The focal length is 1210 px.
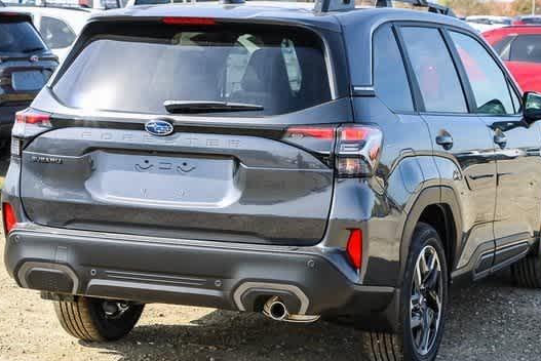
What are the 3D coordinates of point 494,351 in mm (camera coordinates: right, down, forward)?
(1170, 893, 6348)

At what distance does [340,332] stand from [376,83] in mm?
1764

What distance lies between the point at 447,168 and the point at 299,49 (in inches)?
44.2

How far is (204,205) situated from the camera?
5036mm

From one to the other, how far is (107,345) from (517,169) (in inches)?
101

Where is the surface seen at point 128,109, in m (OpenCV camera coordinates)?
(-0.61, -0.31, 5.22)

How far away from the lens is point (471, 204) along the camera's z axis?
6.24m

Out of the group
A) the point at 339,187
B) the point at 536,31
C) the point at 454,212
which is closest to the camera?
the point at 339,187

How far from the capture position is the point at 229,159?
505cm

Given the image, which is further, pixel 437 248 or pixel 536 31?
pixel 536 31

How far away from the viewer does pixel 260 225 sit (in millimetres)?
4989

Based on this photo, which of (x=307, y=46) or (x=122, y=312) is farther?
(x=122, y=312)

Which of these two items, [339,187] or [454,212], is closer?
[339,187]

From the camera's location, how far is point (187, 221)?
506cm

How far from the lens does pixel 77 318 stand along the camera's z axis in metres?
6.02

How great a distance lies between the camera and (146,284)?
513cm

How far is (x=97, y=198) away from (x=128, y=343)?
1312 millimetres

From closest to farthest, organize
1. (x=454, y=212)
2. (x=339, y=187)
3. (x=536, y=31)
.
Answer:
(x=339, y=187) → (x=454, y=212) → (x=536, y=31)

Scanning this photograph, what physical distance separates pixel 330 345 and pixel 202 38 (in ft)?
6.25

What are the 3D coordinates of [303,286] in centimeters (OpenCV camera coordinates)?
(13, 43, 493)

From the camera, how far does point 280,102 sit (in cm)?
506

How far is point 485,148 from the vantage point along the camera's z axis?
6.46 m

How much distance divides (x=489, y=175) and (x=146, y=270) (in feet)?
7.27
